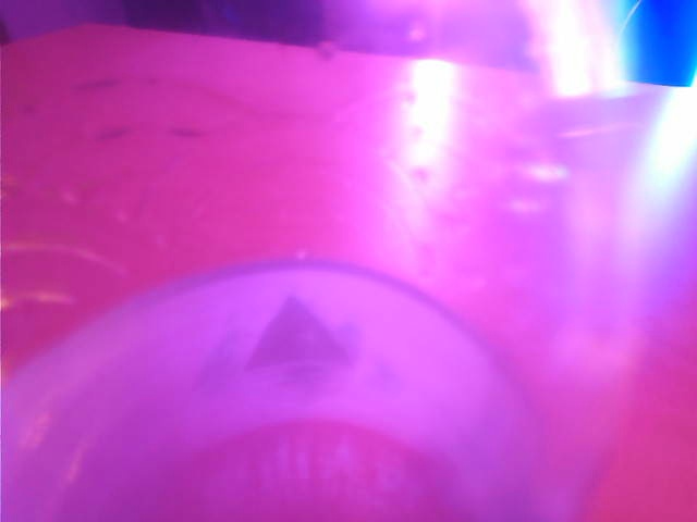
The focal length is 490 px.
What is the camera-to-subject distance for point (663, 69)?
2.588ft
